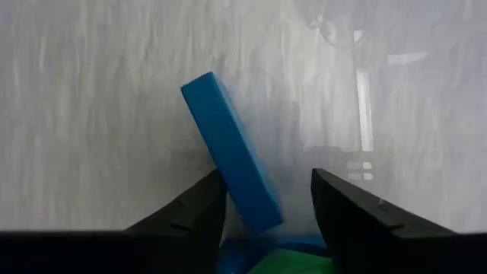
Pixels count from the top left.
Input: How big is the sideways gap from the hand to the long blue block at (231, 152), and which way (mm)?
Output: 15 mm to the left
